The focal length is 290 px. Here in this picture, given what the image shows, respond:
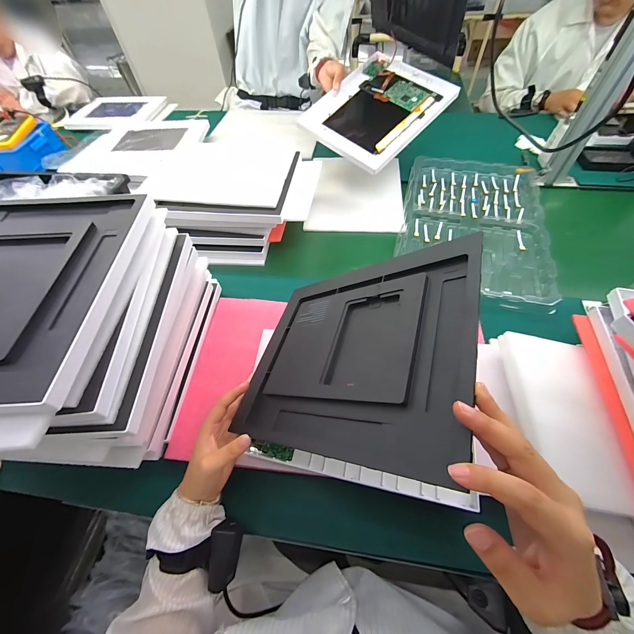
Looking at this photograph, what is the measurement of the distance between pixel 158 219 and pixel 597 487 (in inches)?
26.14

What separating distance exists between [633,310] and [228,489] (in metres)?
0.54

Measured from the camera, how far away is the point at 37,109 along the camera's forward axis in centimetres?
106.3

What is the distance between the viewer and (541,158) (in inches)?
31.56

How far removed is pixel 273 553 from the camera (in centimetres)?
54.3

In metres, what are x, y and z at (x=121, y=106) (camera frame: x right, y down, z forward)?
(-0.756, -0.814, 1.134)

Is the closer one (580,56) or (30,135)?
(30,135)

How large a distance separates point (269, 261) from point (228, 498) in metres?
0.48

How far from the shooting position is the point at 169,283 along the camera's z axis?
410mm

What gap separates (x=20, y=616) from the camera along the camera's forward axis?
2.880ft

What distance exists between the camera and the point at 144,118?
41.16 inches

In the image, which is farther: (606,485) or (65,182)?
(65,182)

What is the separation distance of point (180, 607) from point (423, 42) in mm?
1093

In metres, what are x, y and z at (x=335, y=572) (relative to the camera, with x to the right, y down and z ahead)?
(0.024, 0.333, 0.381)

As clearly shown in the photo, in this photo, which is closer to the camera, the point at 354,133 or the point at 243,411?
the point at 243,411

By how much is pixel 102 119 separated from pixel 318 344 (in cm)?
129.3

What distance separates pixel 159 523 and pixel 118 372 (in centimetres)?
18.4

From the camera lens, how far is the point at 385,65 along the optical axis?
2.448 ft

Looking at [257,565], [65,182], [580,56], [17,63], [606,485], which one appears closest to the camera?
[606,485]

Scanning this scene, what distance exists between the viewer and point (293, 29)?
0.89 m

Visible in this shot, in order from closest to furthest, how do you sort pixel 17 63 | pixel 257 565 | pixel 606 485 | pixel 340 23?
pixel 606 485
pixel 257 565
pixel 340 23
pixel 17 63

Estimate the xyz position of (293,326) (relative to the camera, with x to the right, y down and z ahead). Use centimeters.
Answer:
(-3.5, 1.3, 43.5)

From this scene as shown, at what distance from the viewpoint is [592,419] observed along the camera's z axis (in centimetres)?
37.6
